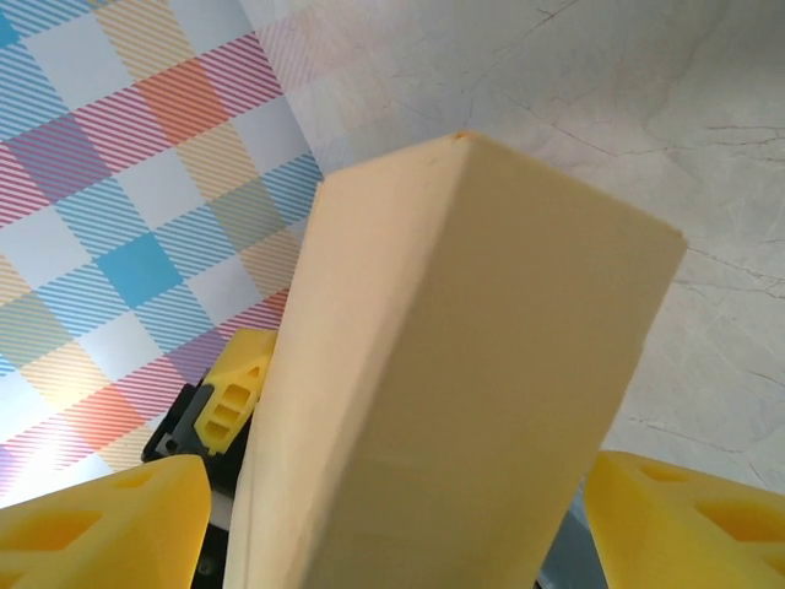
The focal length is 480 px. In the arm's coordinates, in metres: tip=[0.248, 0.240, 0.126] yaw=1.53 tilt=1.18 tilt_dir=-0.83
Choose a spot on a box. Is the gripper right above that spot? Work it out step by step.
Box: at (467, 393)
Where the gripper would land: right of the image
Error right in the image ≈ -0.004 m
Error up in the image ≈ 0.028 m
Image right, in the arm's axes = (cos(yaw), sin(yaw)) = (cos(1.53), sin(1.53)) = (0.041, 0.999)
Image up, in the arm's axes = (-sin(yaw), cos(yaw)) = (-0.999, 0.041)
Move = error right · image right + error up · image up = -0.004 · (0.041, 0.999) + 0.028 · (-0.999, 0.041) = (-0.028, -0.003) m
Goal = tip + move = (0.248, 0.240) + (-0.028, -0.003) = (0.220, 0.237) m
Distance to move = √((-0.028)² + (-0.003)²) = 0.028 m
Lined up (within 0.02 m)? 0.028 ≥ 0.02, so no
